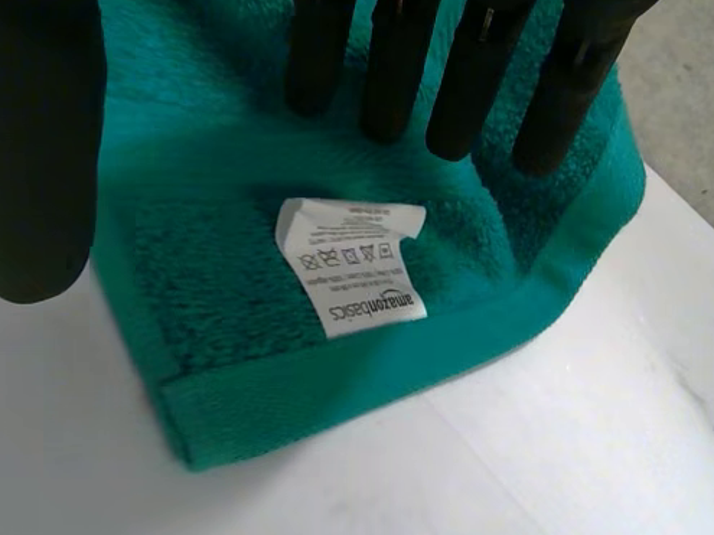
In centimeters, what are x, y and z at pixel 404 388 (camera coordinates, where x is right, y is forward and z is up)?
(1.3, 16.2, -3.4)

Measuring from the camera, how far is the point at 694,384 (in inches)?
11.49

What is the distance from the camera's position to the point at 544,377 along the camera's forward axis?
0.213 m

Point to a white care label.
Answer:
[348,271]

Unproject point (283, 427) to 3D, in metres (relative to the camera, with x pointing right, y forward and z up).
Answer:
(-0.017, 0.130, -0.037)

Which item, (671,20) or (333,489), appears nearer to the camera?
(333,489)

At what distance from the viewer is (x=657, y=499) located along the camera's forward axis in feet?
0.679

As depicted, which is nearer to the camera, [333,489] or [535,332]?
[333,489]

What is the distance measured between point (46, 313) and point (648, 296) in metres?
0.319

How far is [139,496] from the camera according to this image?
0.336 ft

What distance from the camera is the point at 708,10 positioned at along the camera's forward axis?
54.8cm

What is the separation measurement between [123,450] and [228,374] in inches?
1.17

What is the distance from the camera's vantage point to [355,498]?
131mm

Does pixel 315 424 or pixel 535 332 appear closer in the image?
pixel 315 424

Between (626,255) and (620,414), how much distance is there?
155 mm

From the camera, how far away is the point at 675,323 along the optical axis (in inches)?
13.06

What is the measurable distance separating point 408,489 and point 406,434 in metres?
0.015

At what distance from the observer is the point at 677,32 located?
56.5 centimetres
